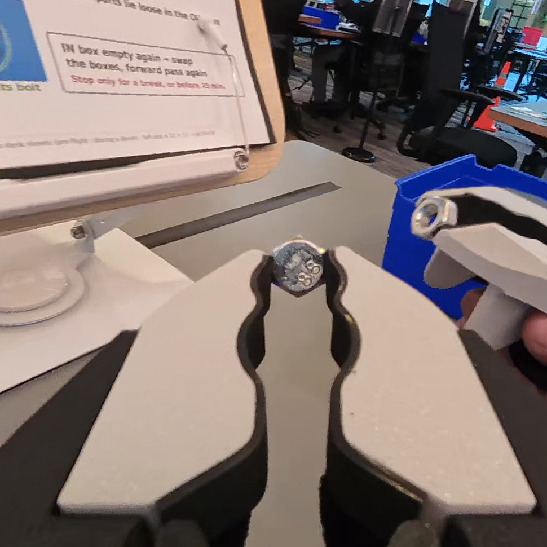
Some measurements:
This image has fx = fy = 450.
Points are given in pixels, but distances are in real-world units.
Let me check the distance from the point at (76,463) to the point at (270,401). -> approximately 9.4 inches
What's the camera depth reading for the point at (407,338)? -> approximately 3.5 inches
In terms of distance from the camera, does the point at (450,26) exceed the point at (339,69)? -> no
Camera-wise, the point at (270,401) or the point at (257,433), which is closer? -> the point at (257,433)
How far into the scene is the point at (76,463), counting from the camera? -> approximately 2.7 inches
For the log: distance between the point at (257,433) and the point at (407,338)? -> approximately 1.5 inches
